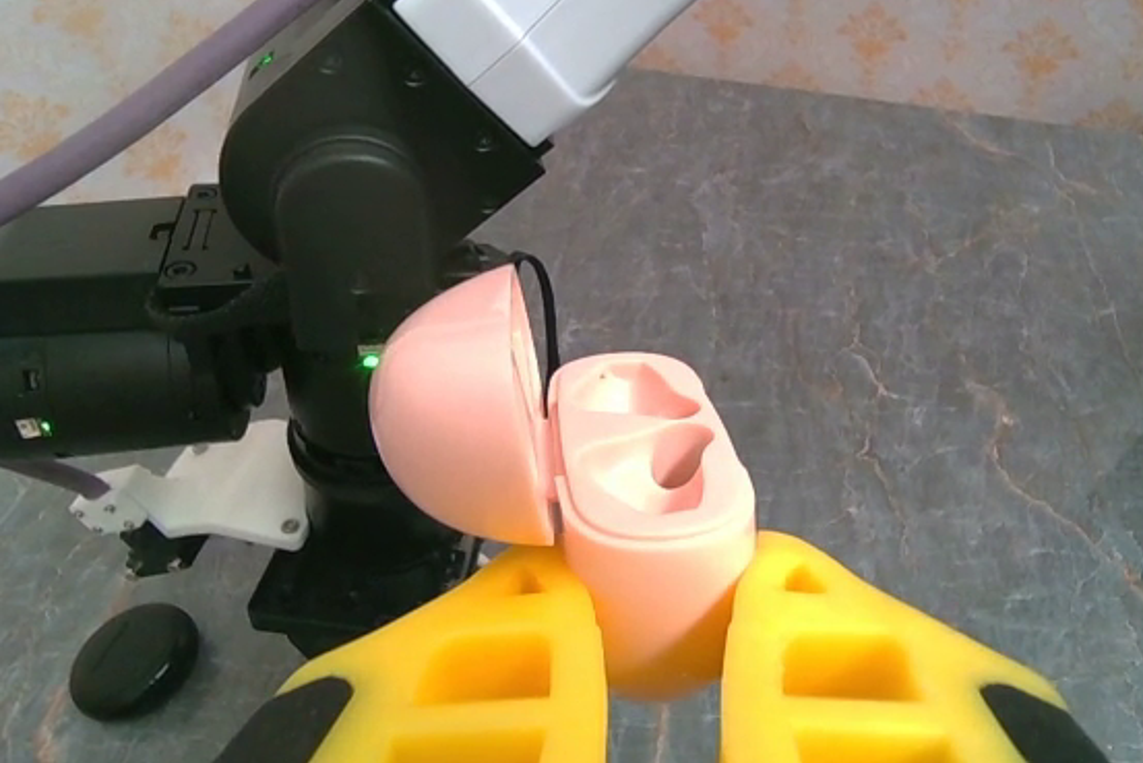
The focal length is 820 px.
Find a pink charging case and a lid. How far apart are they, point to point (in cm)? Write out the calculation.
Pink charging case: at (631, 478), depth ≈ 9.0 cm
Lid: at (461, 431), depth ≈ 7.5 cm
Difference across the image ≈ 1.7 cm
Depth difference = 9.0 - 7.5 = 1.5 cm
Straight-line distance = √(difference across the image² + depth difference²) = √(1.7² + 1.5²) = 2.3 cm
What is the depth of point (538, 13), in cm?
17.8
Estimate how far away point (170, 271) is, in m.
0.208
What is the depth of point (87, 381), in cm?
20.9
